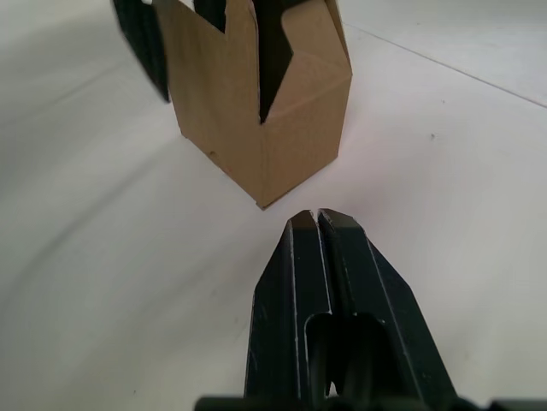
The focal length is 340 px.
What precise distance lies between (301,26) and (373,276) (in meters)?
0.115

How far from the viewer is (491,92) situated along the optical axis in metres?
0.254

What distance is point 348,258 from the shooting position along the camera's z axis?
2.72 inches

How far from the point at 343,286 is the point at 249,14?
4.31 inches

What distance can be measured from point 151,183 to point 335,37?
130 millimetres

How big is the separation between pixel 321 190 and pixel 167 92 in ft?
0.338

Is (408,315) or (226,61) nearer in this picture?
(408,315)

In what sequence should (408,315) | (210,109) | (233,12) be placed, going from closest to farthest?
(408,315), (233,12), (210,109)

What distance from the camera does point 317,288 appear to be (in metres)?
0.064

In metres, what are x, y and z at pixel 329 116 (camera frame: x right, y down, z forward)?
(0.030, -0.047, 0.183)

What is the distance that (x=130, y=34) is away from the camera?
156 millimetres

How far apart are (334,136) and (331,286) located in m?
0.145

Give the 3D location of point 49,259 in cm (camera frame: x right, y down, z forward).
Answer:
(-11.7, 2.9, 17.3)

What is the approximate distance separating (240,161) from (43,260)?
116mm

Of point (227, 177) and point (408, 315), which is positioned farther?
point (227, 177)

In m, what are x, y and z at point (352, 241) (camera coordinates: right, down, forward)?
(0.017, 0.008, 0.074)

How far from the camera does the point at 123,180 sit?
0.204m

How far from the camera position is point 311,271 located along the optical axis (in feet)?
0.221

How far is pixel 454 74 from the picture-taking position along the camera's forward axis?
27.0 centimetres

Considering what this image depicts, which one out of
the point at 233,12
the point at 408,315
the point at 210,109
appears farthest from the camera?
the point at 210,109

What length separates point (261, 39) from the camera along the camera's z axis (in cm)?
13.4

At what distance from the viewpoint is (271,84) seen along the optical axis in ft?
0.478
